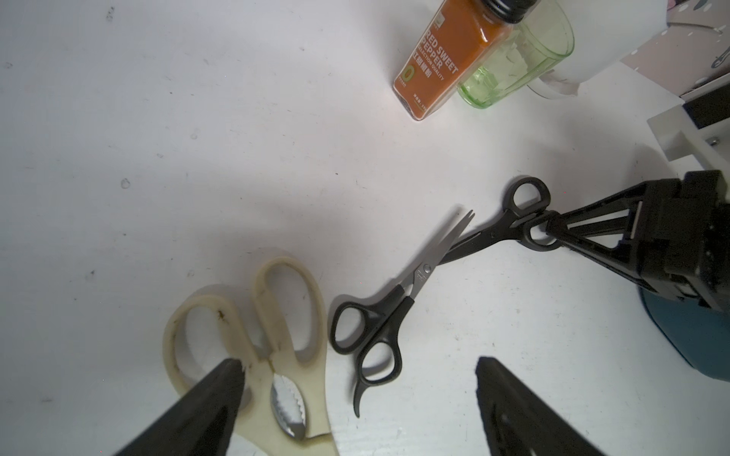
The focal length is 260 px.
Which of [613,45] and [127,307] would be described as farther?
[613,45]

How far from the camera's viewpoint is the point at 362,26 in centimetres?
24.5

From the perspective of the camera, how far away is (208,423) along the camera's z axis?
0.074 metres

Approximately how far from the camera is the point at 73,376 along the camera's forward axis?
0.120m

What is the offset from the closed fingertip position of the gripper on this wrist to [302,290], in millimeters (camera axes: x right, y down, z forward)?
(-38, -9, 70)

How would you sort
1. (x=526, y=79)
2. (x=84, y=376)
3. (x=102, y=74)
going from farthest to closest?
(x=526, y=79)
(x=102, y=74)
(x=84, y=376)

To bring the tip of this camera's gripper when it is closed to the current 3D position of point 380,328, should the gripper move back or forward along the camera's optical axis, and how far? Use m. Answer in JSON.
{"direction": "forward", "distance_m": 0.078}

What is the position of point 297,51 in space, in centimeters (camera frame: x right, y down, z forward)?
(-5.2, -13.2, 21.1)

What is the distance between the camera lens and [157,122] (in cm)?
16.0

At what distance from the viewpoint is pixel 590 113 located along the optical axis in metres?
0.368

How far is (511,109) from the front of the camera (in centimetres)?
29.9

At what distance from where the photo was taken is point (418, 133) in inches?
9.30

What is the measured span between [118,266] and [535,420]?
0.619 feet

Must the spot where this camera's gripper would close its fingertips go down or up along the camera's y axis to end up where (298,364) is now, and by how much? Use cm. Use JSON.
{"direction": "down", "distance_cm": 2.5}

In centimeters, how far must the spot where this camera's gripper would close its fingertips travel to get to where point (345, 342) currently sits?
7.7

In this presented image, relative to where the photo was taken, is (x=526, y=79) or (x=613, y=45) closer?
(x=526, y=79)

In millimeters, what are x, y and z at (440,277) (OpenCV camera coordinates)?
(65, 41, 207)

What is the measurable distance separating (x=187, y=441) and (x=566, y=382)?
0.955 feet

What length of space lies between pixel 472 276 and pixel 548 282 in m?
0.095

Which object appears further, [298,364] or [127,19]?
[127,19]

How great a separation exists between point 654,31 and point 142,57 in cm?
43.2

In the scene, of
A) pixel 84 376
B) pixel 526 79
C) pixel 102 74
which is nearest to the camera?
pixel 84 376

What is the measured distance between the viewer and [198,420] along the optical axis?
7.0cm

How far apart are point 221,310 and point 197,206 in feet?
0.201

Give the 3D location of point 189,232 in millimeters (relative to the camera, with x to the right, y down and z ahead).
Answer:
(-101, 5, 151)

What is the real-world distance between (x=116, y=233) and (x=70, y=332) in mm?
48

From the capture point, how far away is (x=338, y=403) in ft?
0.516
